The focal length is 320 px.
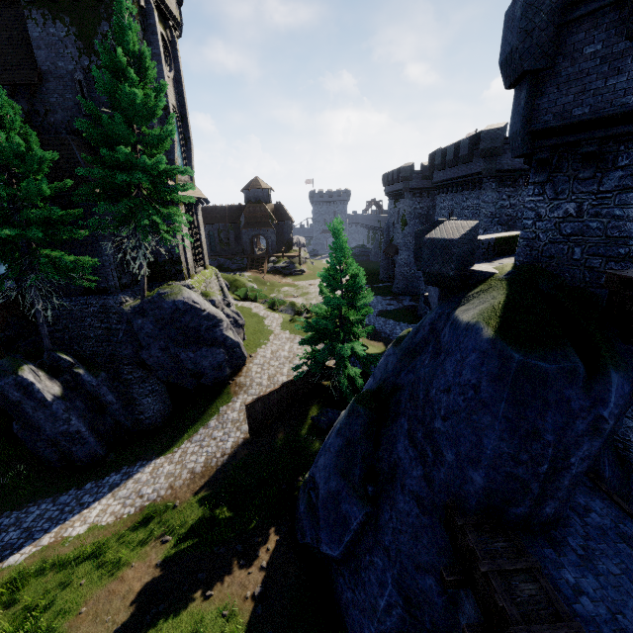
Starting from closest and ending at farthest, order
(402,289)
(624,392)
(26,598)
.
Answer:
(624,392) → (26,598) → (402,289)

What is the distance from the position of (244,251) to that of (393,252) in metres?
27.9

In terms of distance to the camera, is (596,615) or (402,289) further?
(402,289)

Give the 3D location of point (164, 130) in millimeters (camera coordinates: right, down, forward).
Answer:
(-6716, -8247, 14000)

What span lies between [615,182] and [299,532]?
1485 centimetres

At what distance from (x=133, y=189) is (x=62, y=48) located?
10026 mm

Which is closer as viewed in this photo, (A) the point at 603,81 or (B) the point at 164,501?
(A) the point at 603,81

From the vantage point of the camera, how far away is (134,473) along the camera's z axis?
16312 mm

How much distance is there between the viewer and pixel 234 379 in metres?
20.8

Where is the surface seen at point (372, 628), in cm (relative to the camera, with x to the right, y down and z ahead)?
(158, 885, 898)

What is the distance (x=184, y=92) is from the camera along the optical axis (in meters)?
22.4

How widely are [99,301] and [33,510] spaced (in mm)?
10739

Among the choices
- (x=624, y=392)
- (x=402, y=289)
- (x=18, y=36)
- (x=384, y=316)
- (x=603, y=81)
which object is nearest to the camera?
(x=624, y=392)

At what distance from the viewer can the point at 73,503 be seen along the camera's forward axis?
1482cm

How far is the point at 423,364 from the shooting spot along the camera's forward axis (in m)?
10.1

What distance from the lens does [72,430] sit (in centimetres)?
1628

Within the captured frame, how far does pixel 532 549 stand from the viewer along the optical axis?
6.33m

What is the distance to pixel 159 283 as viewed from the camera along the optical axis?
860 inches

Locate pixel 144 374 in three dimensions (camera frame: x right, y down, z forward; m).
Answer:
(-10.48, 3.53, 19.33)

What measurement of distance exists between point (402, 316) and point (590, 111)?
30.1m

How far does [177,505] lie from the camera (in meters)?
14.3

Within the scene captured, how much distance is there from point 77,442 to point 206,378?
7013mm

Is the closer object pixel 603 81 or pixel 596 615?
pixel 596 615
